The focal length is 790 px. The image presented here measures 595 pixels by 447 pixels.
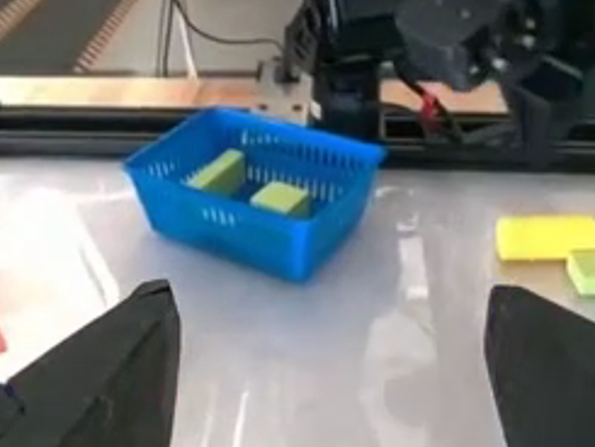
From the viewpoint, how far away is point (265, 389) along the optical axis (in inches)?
17.35

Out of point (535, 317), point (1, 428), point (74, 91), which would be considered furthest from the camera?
point (74, 91)

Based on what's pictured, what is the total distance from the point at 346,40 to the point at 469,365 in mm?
257

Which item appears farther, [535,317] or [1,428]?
[535,317]

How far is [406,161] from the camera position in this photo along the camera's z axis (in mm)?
641

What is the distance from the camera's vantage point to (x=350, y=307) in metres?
0.498

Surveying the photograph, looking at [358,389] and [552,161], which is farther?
[552,161]

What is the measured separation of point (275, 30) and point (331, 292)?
2559 millimetres

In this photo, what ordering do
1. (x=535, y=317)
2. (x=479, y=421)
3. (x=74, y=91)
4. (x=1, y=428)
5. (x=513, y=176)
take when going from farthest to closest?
(x=74, y=91) → (x=513, y=176) → (x=479, y=421) → (x=535, y=317) → (x=1, y=428)

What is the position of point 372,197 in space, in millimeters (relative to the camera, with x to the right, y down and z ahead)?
(57, -20, 605)

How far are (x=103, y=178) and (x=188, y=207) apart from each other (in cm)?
13.9

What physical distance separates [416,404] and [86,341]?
0.367m

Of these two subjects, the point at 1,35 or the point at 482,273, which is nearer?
the point at 482,273

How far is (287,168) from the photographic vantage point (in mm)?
597

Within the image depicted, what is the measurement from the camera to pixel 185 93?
0.770m

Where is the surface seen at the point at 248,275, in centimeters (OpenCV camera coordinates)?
(-3.3, 3.4, 52.8)

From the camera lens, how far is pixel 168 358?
9.8cm

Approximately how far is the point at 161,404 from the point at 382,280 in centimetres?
43.3

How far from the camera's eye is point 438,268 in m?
0.530

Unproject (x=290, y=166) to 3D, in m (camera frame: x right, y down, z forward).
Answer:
(-0.006, -0.044, 0.595)

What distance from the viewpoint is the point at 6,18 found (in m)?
3.232

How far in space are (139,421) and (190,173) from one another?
0.517 meters

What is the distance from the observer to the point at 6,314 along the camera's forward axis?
1.560 ft
